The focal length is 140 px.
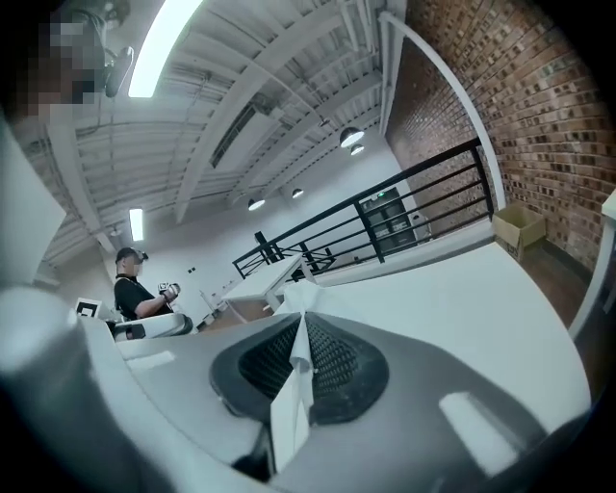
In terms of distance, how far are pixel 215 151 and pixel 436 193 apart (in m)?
4.38

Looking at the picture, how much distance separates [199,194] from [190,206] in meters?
0.55

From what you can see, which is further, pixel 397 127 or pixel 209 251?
pixel 209 251

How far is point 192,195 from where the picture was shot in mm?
2880

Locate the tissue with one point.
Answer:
(296, 298)

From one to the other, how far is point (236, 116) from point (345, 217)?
4742 mm

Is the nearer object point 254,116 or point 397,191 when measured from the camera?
point 254,116

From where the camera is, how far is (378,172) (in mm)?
4603

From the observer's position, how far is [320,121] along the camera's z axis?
236.4 centimetres

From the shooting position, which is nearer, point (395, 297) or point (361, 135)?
point (395, 297)

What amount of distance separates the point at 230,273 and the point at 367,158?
606.0cm

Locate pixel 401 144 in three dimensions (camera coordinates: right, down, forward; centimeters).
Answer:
(248.6, -260.3, 300.9)

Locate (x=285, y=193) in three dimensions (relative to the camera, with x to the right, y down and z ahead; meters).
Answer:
(-0.976, -2.235, 6.200)

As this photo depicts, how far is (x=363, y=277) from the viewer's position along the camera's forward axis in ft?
5.46

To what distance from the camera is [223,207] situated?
14.345ft

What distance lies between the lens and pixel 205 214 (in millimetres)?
3862

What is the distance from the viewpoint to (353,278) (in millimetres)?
1763

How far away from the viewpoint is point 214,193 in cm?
348.9
